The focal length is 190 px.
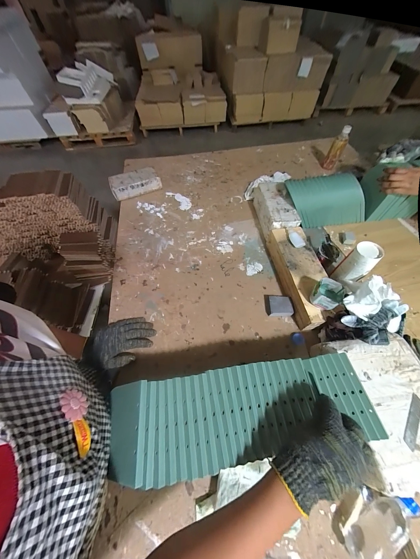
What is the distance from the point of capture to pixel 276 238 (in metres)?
0.648

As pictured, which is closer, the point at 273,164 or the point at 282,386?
the point at 282,386

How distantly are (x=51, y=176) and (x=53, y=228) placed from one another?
36.8cm

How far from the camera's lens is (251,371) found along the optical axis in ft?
1.258

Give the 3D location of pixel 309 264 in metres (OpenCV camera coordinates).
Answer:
(0.307, -0.046, 0.585)

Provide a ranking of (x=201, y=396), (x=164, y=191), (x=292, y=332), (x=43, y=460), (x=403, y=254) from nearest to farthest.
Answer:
(x=43, y=460) < (x=201, y=396) < (x=292, y=332) < (x=403, y=254) < (x=164, y=191)

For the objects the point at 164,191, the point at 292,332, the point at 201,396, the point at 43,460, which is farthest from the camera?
the point at 164,191

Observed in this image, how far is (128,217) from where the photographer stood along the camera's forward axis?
31.78 inches

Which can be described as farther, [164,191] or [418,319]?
[164,191]

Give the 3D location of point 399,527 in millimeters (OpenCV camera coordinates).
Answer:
(334, 438, 335)

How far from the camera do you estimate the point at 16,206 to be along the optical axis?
125.7cm

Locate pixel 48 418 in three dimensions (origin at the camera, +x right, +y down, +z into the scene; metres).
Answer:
(-0.179, 0.154, 0.210)

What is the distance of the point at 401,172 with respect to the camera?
61.3 cm

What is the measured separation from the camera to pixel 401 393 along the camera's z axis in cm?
39.4

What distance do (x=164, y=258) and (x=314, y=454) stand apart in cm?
61.7

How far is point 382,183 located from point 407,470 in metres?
0.769

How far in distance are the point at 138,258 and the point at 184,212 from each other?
0.293m

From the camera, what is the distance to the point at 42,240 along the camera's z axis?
1487 mm

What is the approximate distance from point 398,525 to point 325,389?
0.810 feet

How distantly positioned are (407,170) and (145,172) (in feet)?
3.221

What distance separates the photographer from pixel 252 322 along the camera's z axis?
0.567 m

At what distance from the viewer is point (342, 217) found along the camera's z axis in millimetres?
742

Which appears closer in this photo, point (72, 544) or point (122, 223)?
point (72, 544)
